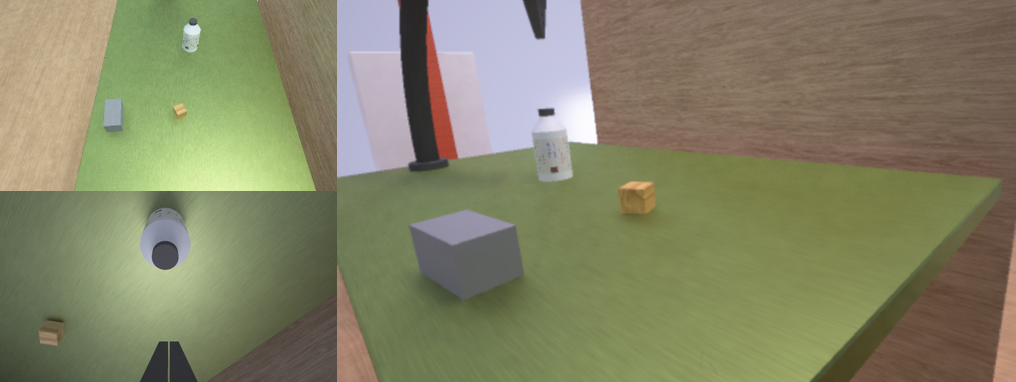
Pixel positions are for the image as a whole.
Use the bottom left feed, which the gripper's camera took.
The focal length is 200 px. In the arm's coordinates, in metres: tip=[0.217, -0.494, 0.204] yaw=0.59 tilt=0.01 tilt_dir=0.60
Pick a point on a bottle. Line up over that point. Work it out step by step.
Bottle: pixel (165, 239)
Going straight down, the gripper lands at: (167, 263)
Offset right in the image ≈ -0.003 m
Offset up in the image ≈ 0.022 m
Image right, in the arm's axes = (cos(yaw), sin(yaw)) = (cos(0.59), sin(0.59)) = (0.831, 0.556)
Image up, in the arm's axes = (-sin(yaw), cos(yaw)) = (-0.556, 0.831)
Move = offset right · image right + offset up · image up = -0.003 · (0.831, 0.556) + 0.022 · (-0.556, 0.831) = (-0.015, 0.017) m
Goal = tip + move = (0.217, -0.494) + (-0.015, 0.017) = (0.202, -0.477) m
Distance to move = √((-0.015)² + 0.017²) = 0.023 m
Lined up already (within 0.02 m)? 0.023 ≥ 0.02, so no
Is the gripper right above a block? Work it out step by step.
Block: pixel (51, 332)
Going straight down, the gripper lands at: (167, 263)
Offset right in the image ≈ -0.236 m
Offset up in the image ≈ -0.194 m
Image right, in the arm's axes = (cos(yaw), sin(yaw)) = (cos(0.59), sin(0.59)) = (0.831, 0.556)
Image up, in the arm's axes = (-sin(yaw), cos(yaw)) = (-0.556, 0.831)
Move = offset right · image right + offset up · image up = -0.236 · (0.831, 0.556) + (-0.194) · (-0.556, 0.831) = (-0.088, -0.292) m
Goal = tip + move = (0.217, -0.494) + (-0.088, -0.292) = (0.129, -0.786) m
Distance to move = √((-0.088)² + (-0.292)²) = 0.305 m
Lined up (within 0.02 m)? 0.305 ≥ 0.02, so no
